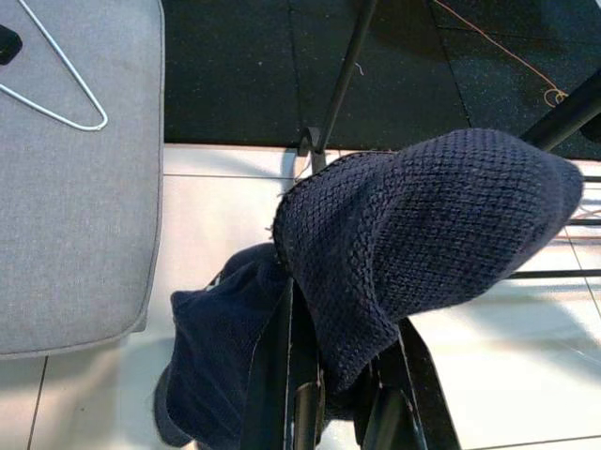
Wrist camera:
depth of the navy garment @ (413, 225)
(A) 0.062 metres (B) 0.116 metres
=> (A)
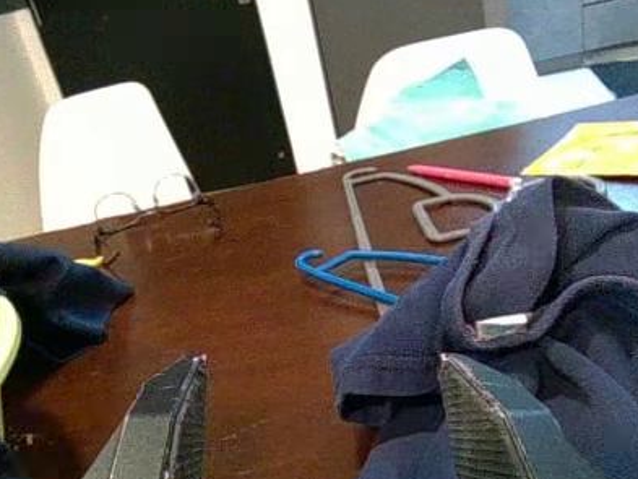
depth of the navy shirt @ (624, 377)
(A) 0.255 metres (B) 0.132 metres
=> (A)
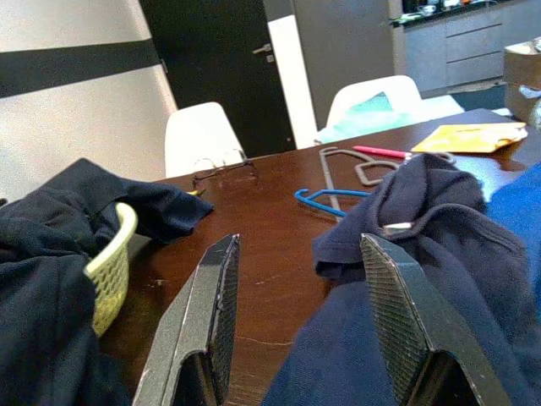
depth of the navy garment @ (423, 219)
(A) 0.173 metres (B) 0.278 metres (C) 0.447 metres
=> (B)
